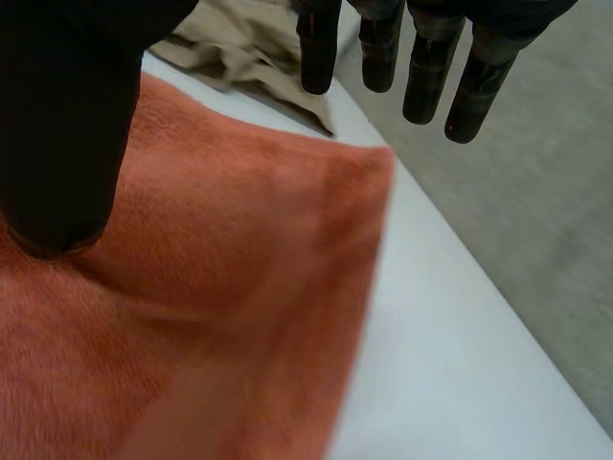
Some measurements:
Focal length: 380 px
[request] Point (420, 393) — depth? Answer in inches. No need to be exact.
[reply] Approx. 11 inches
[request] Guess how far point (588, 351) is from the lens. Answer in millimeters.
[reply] Approx. 456 millimeters
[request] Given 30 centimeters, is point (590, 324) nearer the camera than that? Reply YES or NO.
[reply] NO
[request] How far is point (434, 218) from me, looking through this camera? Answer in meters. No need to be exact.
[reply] Approx. 0.58 meters
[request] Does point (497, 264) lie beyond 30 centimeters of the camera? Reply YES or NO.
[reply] YES
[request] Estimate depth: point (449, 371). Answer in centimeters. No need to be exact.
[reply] Approx. 32 centimeters
